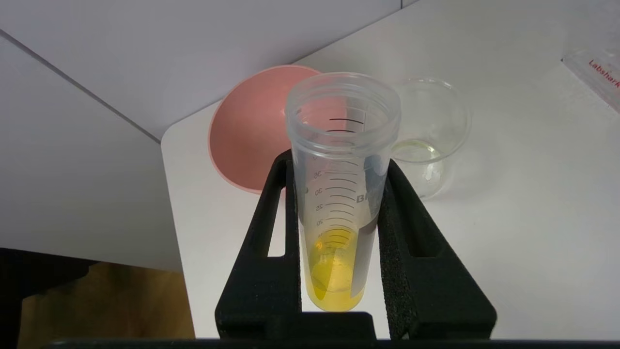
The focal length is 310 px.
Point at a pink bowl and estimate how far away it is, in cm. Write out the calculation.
Location: (248, 139)
Endpoints: (231, 183), (278, 66)
Size in the image = √((278 − 231)² + (183 − 66)²) = 126 px
Physical size ≈ 14.2 cm
Depth = focal length × physical size / size in the image = 310 × 14.2 / 126 = 34.9 cm
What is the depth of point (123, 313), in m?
1.209
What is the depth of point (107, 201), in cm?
57.0
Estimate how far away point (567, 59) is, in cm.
34.3
